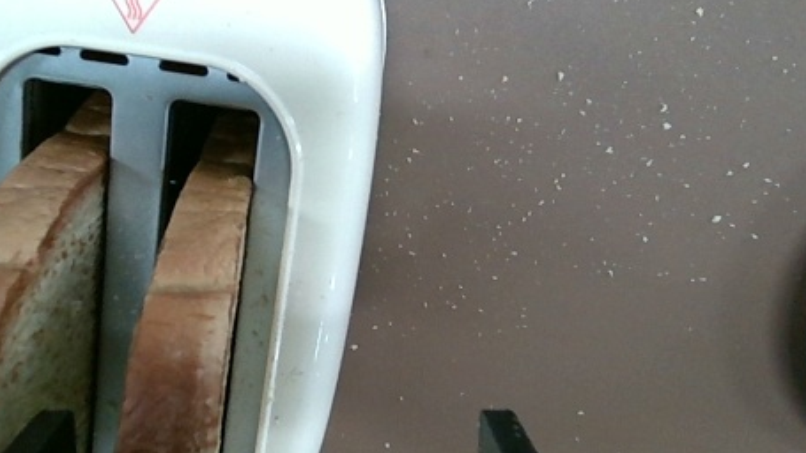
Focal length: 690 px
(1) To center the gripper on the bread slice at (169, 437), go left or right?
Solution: left
